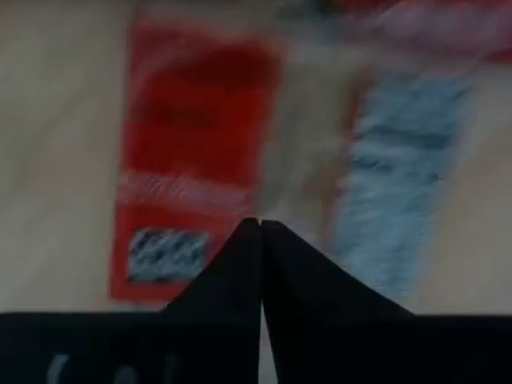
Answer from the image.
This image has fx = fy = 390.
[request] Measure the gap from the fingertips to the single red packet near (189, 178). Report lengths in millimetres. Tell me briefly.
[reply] The single red packet near (189, 178) is 39 mm away.
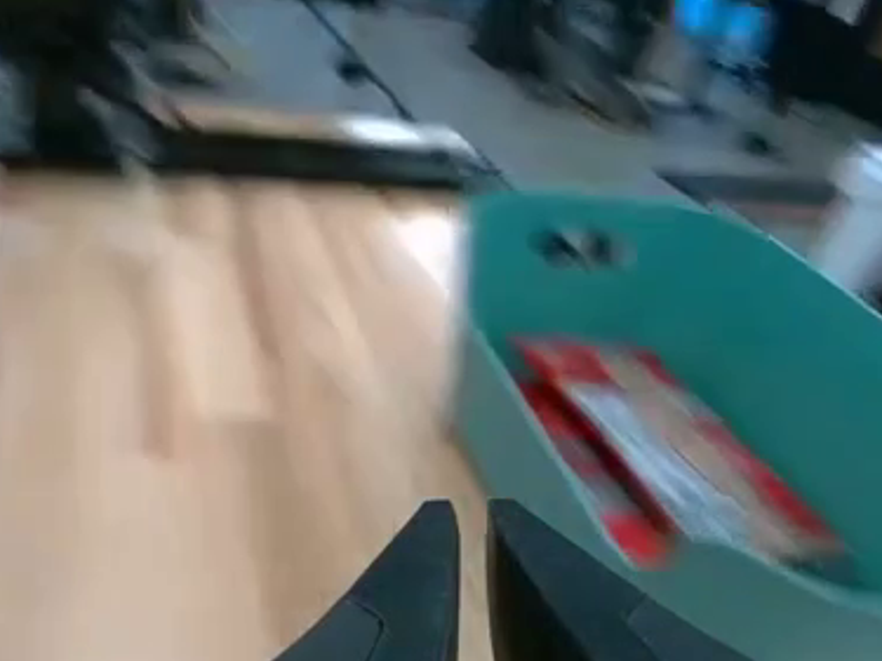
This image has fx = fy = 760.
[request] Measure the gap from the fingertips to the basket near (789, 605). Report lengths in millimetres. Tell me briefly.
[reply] The basket near (789, 605) is 146 mm away.
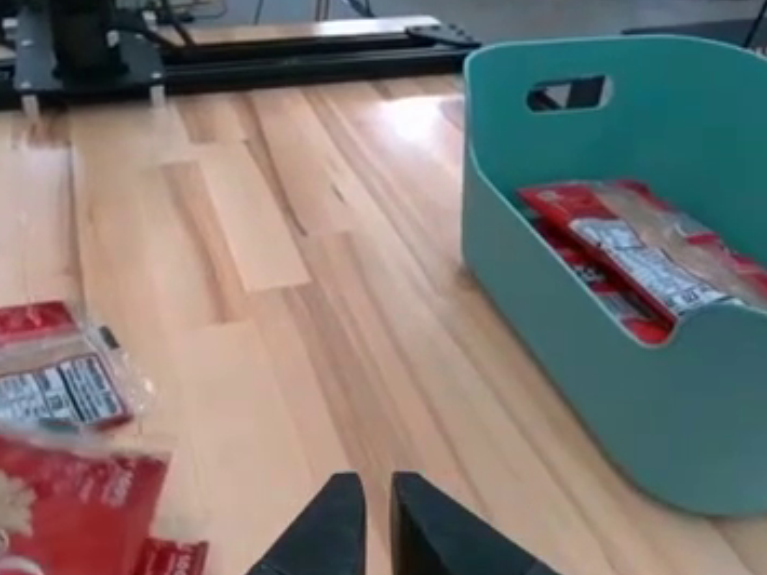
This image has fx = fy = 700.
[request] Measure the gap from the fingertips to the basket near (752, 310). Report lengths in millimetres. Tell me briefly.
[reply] The basket near (752, 310) is 178 mm away.
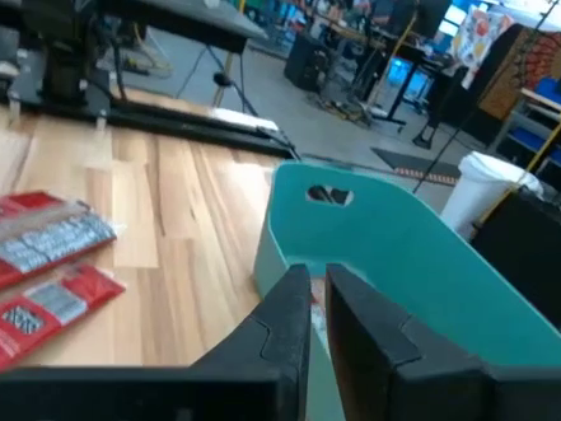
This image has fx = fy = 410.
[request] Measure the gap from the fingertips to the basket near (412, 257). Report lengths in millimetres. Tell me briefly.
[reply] The basket near (412, 257) is 366 mm away.
